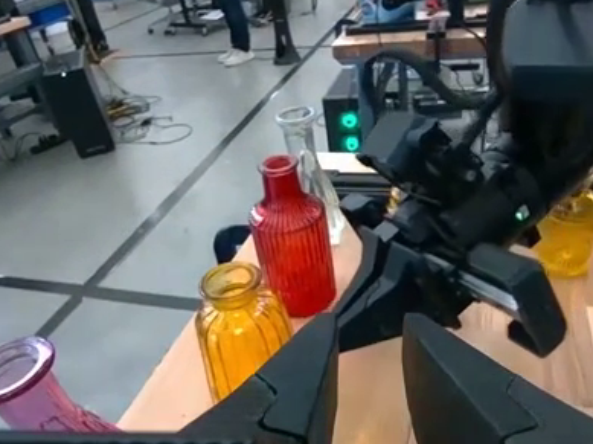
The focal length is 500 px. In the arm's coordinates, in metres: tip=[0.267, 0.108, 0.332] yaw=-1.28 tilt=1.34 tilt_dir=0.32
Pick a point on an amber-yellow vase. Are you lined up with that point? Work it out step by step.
Amber-yellow vase: at (241, 316)
Where the gripper would land if it went straight down: below the image
Error right in the image ~ -0.076 m
Error up in the image ~ 0.129 m
Image right, in the arm's axes = (cos(yaw), sin(yaw)) = (cos(-1.28), sin(-1.28)) = (0.287, -0.958)
Image up, in the arm's axes = (-sin(yaw), cos(yaw)) = (0.958, 0.287)
Move = error right * image right + error up * image up = -0.076 * (0.287, -0.958) + 0.129 * (0.958, 0.287) = (0.102, 0.110) m
New position = tip + move = (0.267, 0.108) + (0.102, 0.110) = (0.369, 0.218) m
Distance to move = sqrt(0.102**2 + 0.110**2) = 0.150 m
Lined up (within 0.02 m)? 0.150 >= 0.02, so no
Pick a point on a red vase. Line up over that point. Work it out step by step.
Red vase: at (288, 222)
Where the gripper would land if it went straight down: below the image
Error right in the image ~ -0.056 m
Error up in the image ~ 0.230 m
Image right, in the arm's axes = (cos(yaw), sin(yaw)) = (cos(-1.28), sin(-1.28)) = (0.287, -0.958)
Image up, in the arm's axes = (-sin(yaw), cos(yaw)) = (0.958, 0.287)
Move = error right * image right + error up * image up = -0.056 * (0.287, -0.958) + 0.230 * (0.958, 0.287) = (0.204, 0.120) m
New position = tip + move = (0.267, 0.108) + (0.204, 0.120) = (0.471, 0.228) m
Distance to move = sqrt(0.204**2 + 0.120**2) = 0.237 m
Lined up to begin with (within 0.02 m)? 0.237 >= 0.02, so no
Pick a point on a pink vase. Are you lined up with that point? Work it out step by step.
Pink vase: at (11, 383)
Where the gripper would land if it went straight down: below the image
Error right in the image ~ -0.144 m
Error up in the image ~ 0.049 m
Image right, in the arm's axes = (cos(yaw), sin(yaw)) = (cos(-1.28), sin(-1.28)) = (0.287, -0.958)
Image up, in the arm's axes = (-sin(yaw), cos(yaw)) = (0.958, 0.287)
Move = error right * image right + error up * image up = -0.144 * (0.287, -0.958) + 0.049 * (0.958, 0.287) = (0.006, 0.152) m
New position = tip + move = (0.267, 0.108) + (0.006, 0.152) = (0.273, 0.260) m
Distance to move = sqrt(0.006**2 + 0.152**2) = 0.152 m
Lined up (within 0.02 m)? 0.152 >= 0.02, so no
